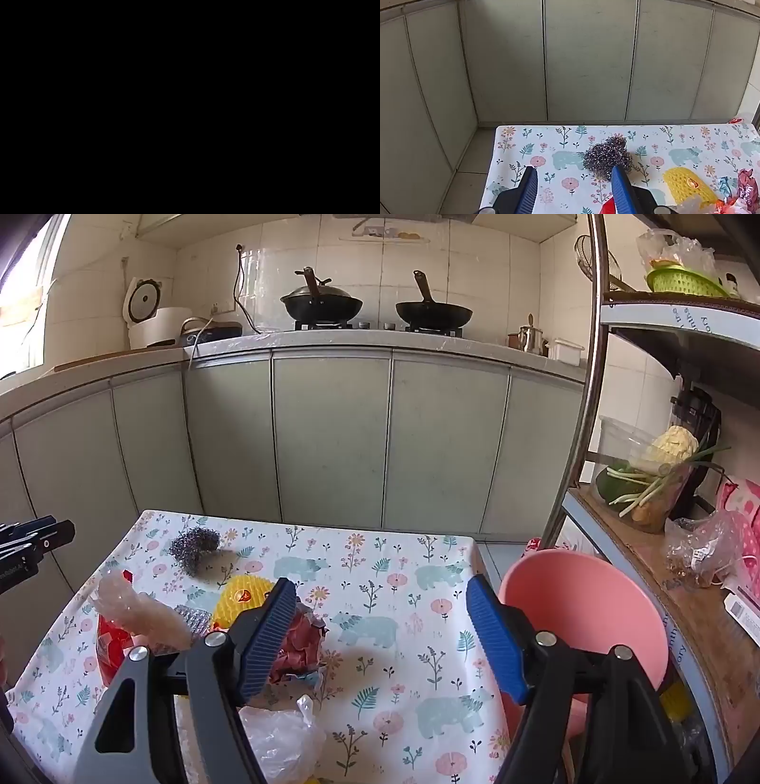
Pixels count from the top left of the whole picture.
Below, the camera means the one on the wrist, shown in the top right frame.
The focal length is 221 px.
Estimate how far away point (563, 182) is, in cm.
28.8
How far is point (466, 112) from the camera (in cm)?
96.8
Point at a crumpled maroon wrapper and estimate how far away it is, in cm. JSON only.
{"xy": [748, 190], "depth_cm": 19.1}
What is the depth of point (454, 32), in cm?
77.7
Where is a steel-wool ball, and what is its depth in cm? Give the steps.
Location: (606, 155)
Edges: (585, 168), (627, 151)
Span in pixels = √((627 - 585)² + (168 - 151)²) = 45 px
Real span ≈ 6.1 cm
Depth = focal length × real span / span in pixels = 221 × 6.1 / 45 = 30.0 cm
